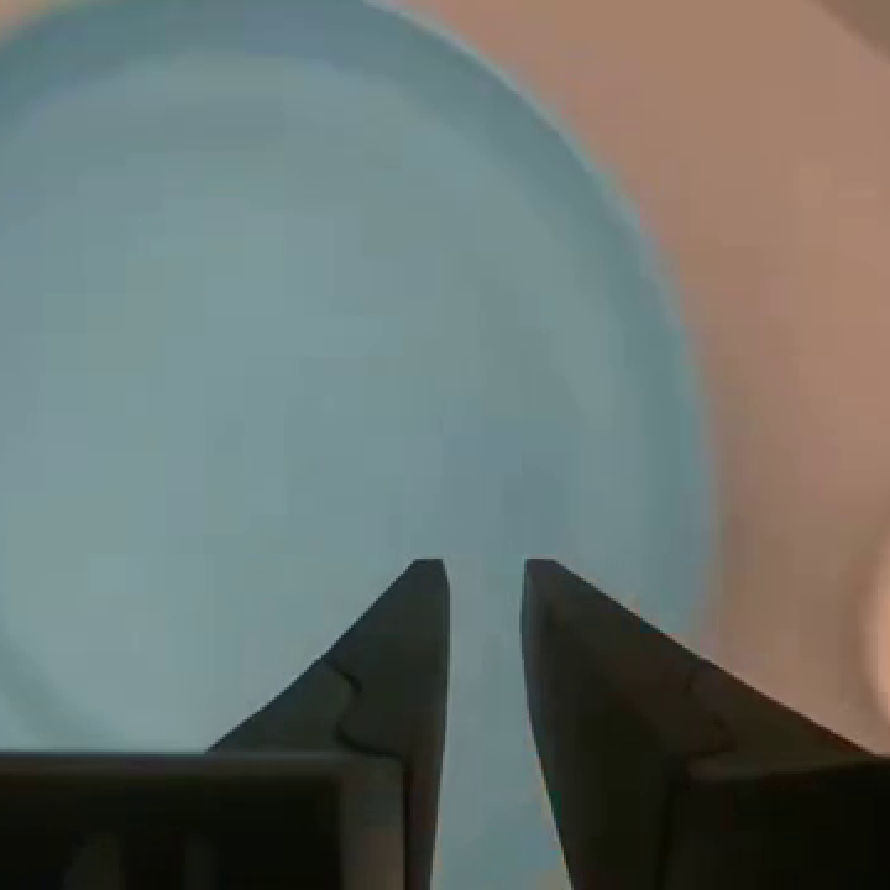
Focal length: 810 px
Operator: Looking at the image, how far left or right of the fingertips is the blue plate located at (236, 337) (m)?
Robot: 0.057 m to the left
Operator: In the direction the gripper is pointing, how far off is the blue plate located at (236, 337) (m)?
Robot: 0.121 m
